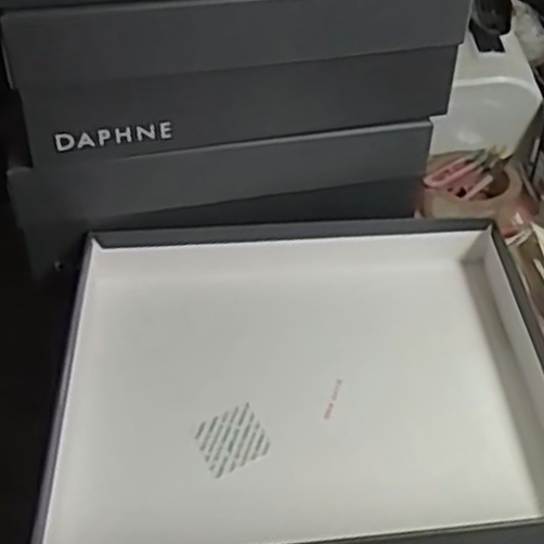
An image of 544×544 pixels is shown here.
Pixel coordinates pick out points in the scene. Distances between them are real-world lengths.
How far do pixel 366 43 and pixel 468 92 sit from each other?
323 millimetres

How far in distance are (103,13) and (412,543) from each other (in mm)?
345

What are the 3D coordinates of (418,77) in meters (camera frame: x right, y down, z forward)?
(0.105, -0.140, 0.578)

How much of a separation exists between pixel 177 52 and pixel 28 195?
0.146 metres

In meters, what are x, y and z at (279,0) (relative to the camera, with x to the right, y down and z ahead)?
(0.004, -0.173, 0.511)

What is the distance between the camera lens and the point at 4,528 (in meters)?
1.401

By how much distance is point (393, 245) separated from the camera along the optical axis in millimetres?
639

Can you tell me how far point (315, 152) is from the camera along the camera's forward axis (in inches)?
24.03

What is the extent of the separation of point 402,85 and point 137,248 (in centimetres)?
22.7

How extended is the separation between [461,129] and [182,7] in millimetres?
450

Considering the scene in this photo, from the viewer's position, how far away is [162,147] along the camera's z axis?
576 mm

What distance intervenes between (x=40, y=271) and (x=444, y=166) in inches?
17.11

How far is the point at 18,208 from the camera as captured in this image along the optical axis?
0.589 metres

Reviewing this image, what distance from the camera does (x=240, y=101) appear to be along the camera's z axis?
1.834 ft

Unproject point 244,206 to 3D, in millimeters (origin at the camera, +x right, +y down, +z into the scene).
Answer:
(-20, -50, 623)

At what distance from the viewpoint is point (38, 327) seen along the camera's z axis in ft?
5.031

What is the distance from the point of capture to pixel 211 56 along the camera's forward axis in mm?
524

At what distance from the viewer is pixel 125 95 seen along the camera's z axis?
0.530 meters
